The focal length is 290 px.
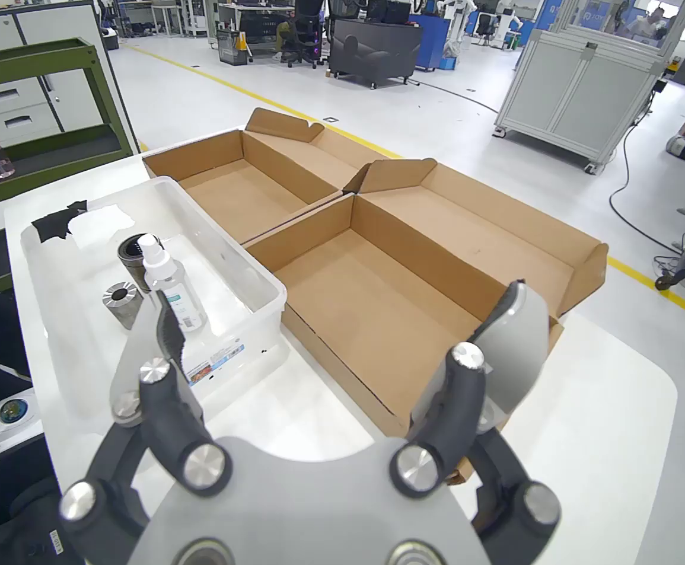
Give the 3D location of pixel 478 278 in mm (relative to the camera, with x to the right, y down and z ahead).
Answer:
(173, -6, 370)

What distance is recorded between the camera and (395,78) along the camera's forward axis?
11.230 ft

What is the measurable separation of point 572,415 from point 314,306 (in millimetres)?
336

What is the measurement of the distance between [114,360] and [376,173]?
445 mm

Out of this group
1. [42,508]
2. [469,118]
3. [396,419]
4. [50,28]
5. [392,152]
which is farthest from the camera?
[469,118]

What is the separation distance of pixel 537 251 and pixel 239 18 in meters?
4.83

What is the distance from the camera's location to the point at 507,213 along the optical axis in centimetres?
51.4

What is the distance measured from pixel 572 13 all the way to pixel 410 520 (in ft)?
10.08

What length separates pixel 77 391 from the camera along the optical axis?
22.7cm

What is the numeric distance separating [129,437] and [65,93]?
2.10m

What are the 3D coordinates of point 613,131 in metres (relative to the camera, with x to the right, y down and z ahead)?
(1.940, -1.069, 1.918)

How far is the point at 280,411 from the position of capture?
30.5cm

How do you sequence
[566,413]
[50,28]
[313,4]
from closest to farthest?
[566,413] → [50,28] → [313,4]

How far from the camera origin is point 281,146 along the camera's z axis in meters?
0.57

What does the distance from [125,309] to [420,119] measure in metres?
2.89

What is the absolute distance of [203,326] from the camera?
35.1 centimetres

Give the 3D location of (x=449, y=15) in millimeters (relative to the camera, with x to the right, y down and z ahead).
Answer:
(1733, -4272, 4197)

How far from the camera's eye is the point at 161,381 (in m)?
0.08

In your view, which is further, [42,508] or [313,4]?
[313,4]

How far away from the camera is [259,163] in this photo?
23.13 inches

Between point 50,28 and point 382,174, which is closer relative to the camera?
point 382,174

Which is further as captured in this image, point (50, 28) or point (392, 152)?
point (392, 152)

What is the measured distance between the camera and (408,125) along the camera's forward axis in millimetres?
2433
